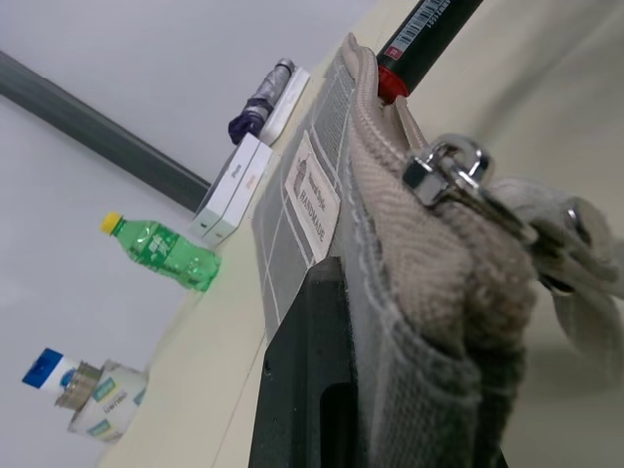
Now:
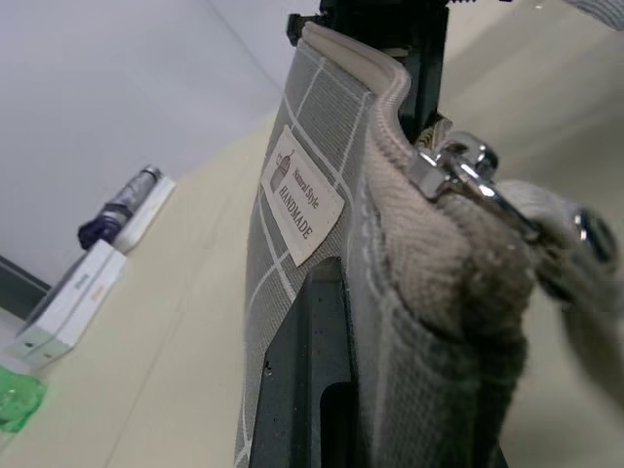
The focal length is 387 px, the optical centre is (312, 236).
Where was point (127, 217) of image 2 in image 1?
[268, 111]
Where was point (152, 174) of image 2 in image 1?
[287, 67]
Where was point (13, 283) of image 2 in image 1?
[184, 182]
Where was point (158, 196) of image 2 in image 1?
[294, 88]
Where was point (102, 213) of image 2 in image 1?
[246, 108]
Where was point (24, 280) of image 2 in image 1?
[192, 180]
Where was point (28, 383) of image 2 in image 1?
[208, 254]
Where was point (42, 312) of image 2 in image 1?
[209, 197]
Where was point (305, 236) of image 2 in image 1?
moved
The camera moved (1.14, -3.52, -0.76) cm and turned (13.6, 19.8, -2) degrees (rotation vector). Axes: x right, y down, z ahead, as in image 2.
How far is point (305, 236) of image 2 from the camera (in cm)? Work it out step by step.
Match in image 1: it moved, so can't triangulate
Depth ≈ 12.0 cm
